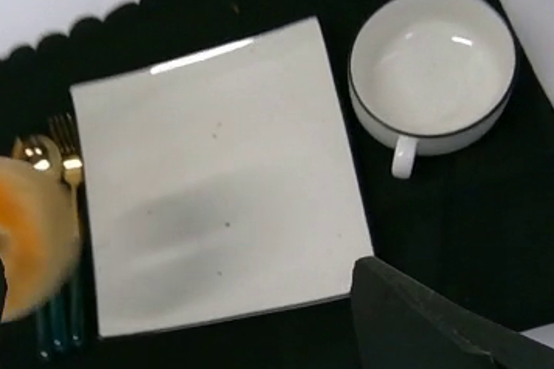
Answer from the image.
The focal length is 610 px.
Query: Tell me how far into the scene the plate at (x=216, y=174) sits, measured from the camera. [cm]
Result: 47.2 cm
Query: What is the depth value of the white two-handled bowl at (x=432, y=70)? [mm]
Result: 433 mm
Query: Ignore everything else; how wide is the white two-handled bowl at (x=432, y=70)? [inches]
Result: 4.4 in
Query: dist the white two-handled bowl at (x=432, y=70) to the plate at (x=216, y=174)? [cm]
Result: 17.4 cm
